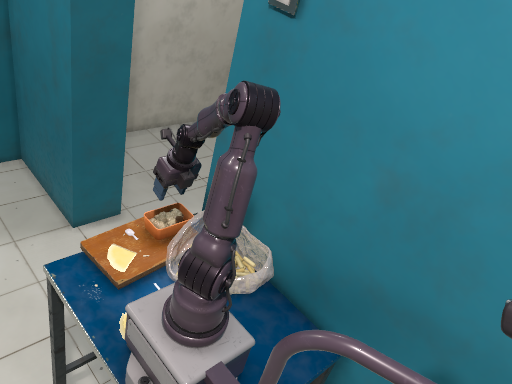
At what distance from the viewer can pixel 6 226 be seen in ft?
7.052

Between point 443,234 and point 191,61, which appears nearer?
point 443,234

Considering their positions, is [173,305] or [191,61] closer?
[173,305]

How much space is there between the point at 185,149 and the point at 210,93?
2.687 meters

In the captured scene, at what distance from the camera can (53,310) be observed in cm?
115.3

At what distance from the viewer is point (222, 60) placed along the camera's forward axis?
3.415 metres

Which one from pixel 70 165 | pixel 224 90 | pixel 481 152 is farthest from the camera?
pixel 224 90

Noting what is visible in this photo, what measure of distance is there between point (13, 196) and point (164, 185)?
1755mm

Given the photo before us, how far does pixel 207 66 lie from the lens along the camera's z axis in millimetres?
3345

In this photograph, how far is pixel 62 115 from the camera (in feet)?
6.443

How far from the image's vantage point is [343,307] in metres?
1.048

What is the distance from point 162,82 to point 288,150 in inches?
91.89

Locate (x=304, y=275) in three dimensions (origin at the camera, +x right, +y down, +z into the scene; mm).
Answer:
(127, 219, 1120)

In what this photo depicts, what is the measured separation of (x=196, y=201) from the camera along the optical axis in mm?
2681

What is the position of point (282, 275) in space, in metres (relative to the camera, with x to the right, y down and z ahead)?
(0.073, 0.232, 1.184)

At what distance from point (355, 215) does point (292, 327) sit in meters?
0.358

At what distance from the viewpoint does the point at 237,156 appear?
675 mm

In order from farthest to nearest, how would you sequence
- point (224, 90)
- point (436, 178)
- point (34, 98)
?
point (224, 90), point (34, 98), point (436, 178)

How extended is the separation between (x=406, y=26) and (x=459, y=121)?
0.196 meters

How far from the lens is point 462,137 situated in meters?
0.746

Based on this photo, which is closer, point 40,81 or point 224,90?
point 40,81

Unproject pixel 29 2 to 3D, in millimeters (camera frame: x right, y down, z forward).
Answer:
(-1018, -852, 1919)

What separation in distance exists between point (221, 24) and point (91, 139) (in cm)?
164.5
